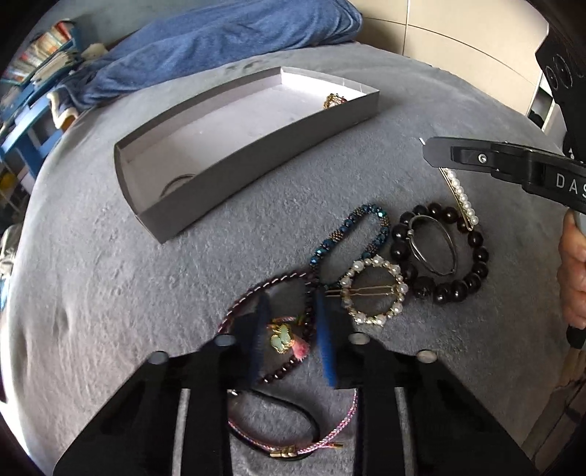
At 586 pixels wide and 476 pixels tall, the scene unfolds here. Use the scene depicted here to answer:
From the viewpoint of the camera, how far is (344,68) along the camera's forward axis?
41.3cm

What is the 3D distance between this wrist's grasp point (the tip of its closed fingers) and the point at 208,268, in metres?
0.059

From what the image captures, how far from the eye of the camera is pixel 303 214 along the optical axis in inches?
6.27

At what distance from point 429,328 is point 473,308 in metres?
0.039

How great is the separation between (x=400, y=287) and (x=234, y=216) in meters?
0.122

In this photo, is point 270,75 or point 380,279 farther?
point 270,75

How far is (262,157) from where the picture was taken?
168 mm

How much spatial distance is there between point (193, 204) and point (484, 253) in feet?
0.706

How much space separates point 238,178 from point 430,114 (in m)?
0.315

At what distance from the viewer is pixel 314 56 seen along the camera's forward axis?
19.96 inches

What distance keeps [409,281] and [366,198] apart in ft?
0.244

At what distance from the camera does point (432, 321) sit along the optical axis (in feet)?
0.357

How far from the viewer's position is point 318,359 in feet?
0.347

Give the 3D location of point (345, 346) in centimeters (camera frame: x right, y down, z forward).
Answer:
(2.0, 3.9, 7.7)

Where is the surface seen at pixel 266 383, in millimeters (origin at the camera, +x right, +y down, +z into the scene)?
(-14, 73, 100)

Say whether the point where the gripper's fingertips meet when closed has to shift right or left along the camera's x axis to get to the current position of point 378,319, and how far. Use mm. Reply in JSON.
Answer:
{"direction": "right", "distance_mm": 47}

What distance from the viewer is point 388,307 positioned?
0.118 metres

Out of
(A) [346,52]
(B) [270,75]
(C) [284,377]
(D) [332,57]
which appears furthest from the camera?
(A) [346,52]

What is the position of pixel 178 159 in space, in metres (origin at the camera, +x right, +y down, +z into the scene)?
(-0.125, -0.090, 0.212)

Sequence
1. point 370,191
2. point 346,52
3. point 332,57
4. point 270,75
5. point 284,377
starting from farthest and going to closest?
1. point 346,52
2. point 332,57
3. point 270,75
4. point 370,191
5. point 284,377

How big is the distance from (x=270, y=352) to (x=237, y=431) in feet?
0.163

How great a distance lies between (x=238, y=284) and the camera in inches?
5.23

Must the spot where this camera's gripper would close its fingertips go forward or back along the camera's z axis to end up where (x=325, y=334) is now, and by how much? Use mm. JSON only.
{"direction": "back", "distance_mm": 44}

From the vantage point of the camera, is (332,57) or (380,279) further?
(332,57)

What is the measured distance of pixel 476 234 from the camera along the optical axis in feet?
0.429

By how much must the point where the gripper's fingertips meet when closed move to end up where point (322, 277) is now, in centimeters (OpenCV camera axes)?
(1.7, -1.4, 0.1)

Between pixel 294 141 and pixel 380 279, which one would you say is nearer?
pixel 380 279
